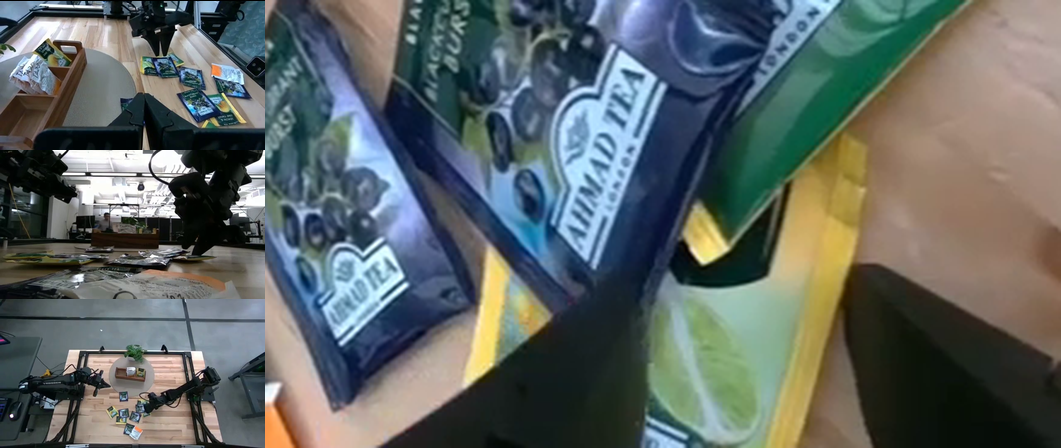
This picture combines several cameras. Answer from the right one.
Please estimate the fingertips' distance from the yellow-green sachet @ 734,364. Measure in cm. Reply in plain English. The yellow-green sachet @ 734,364 is located 1.0 cm from the end effector's fingertips.
